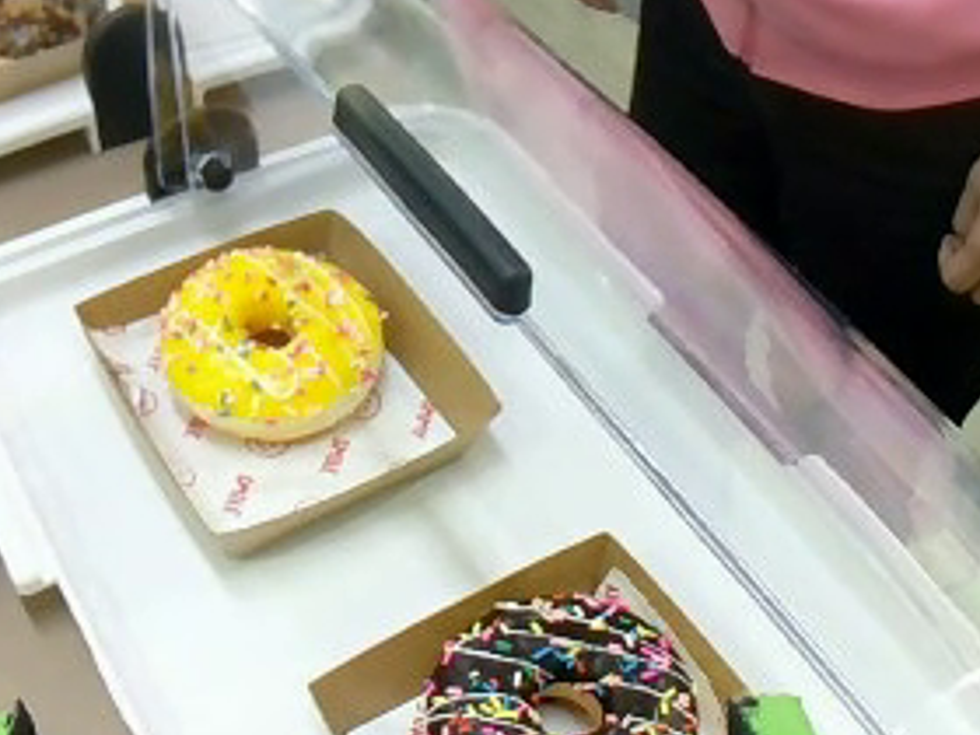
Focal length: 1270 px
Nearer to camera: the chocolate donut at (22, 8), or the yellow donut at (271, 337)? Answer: the yellow donut
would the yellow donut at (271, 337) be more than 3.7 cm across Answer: yes
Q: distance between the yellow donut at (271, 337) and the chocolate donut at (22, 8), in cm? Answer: 30.1 cm
